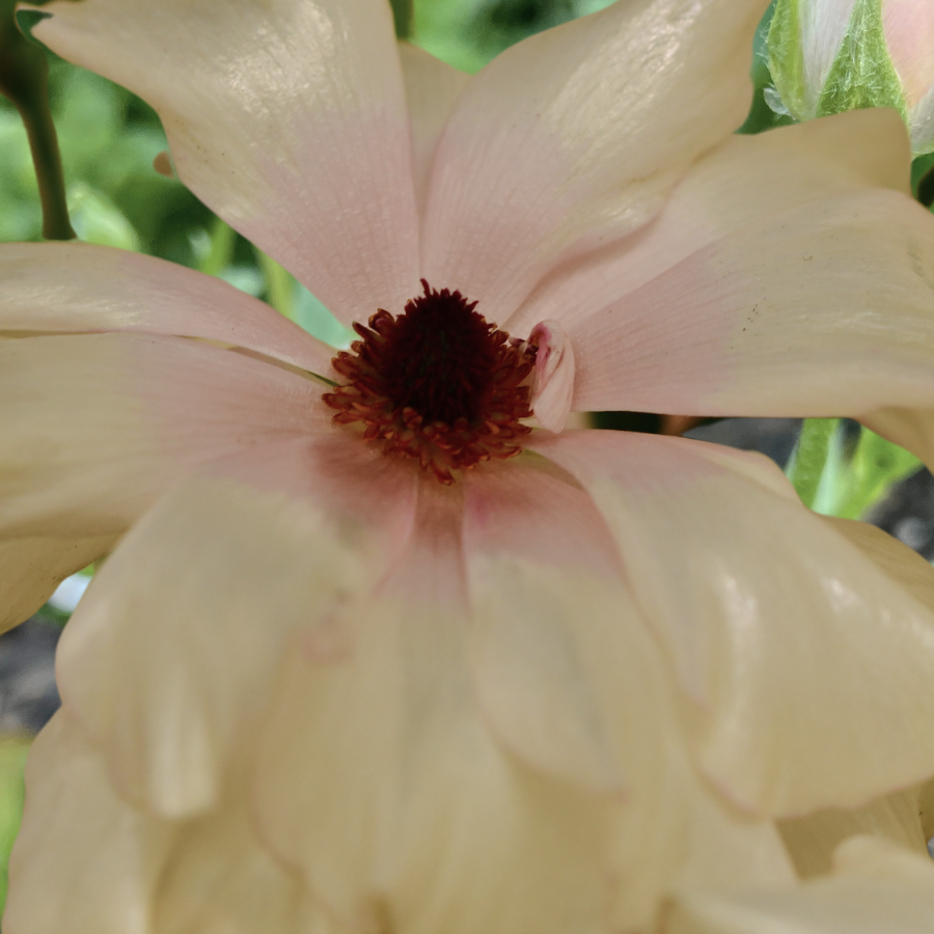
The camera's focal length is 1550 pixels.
what is distance of the surface at (381, 271) to the camera
In inches, please. Tell me briefly.
Answer: 5.3 inches.
what is distance of the flower center disc to the camera
In inches, please. Tell me briefly.
Answer: 4.9 inches.
what is distance of the cream colored petal at (729, 205) to the camera
In inches, please. Tell me briefly.
Answer: 5.1 inches.
what is distance of the surface at (42, 437) to the camera
In inches, please. Tell me briefly.
Answer: 4.3 inches.
